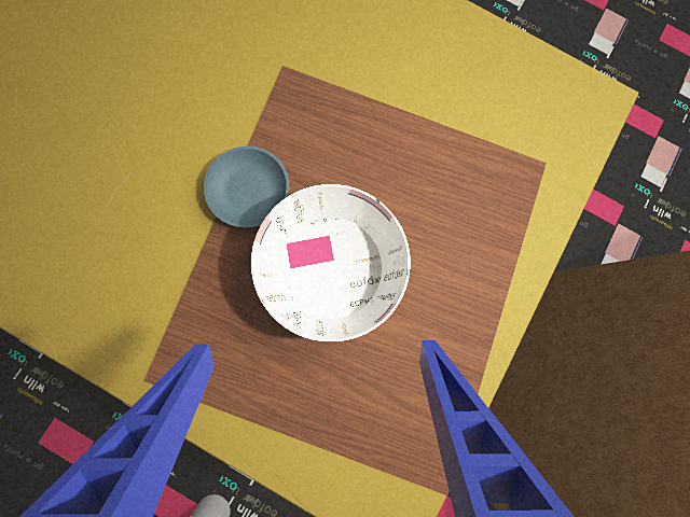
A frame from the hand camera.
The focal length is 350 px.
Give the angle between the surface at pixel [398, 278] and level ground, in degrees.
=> 75°
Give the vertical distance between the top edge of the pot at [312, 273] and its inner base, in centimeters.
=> 5 cm
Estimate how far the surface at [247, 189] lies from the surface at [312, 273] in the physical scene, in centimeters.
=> 11 cm
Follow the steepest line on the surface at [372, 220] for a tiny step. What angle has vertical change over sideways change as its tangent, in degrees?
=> 71°
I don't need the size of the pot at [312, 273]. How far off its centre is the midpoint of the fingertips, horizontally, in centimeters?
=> 5 cm
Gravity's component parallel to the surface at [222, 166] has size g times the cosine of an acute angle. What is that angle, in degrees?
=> 44°
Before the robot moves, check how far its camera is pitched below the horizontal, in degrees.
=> 82°
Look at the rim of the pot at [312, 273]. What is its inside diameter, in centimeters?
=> 13 cm
